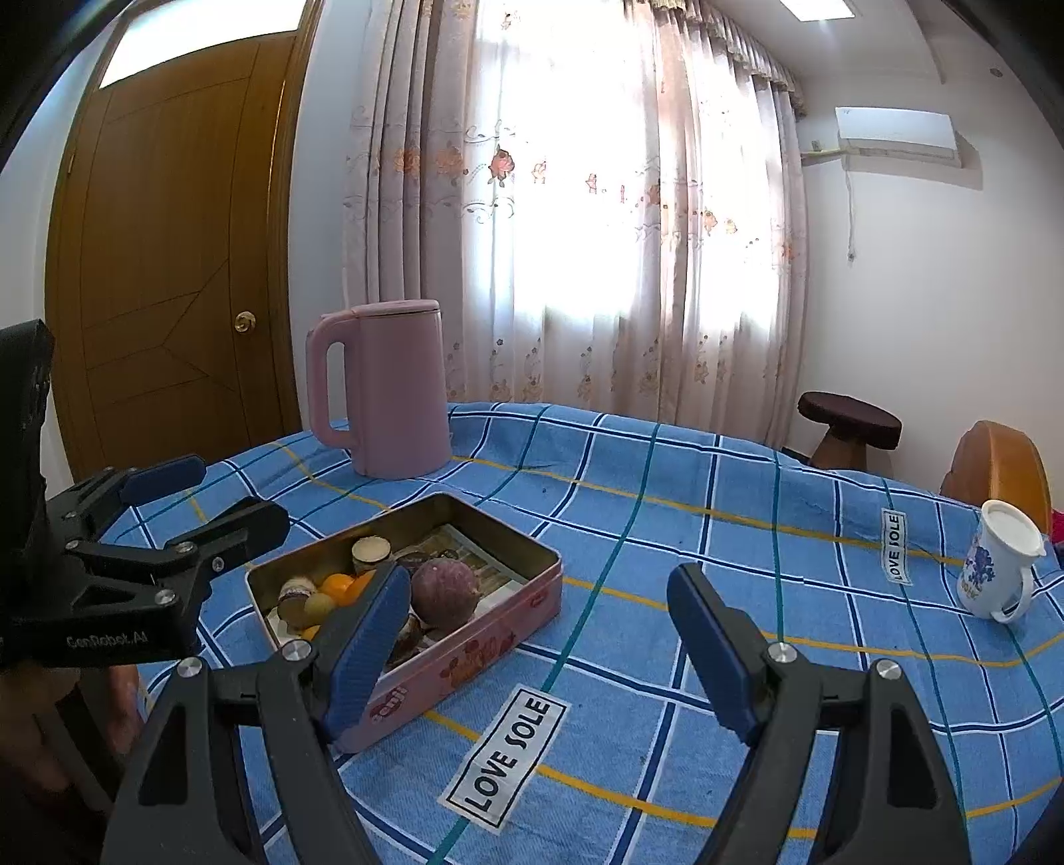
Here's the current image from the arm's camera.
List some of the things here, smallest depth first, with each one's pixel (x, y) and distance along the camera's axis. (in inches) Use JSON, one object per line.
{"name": "pink metal tin box", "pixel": [530, 597], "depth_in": 10.2}
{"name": "orange fruit", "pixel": [335, 585], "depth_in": 10.2}
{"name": "pink electric kettle", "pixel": [396, 385], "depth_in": 18.2}
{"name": "floral curtain", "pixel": [600, 203], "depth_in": 46.4}
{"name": "brown cushioned stool", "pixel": [854, 424], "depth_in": 59.7}

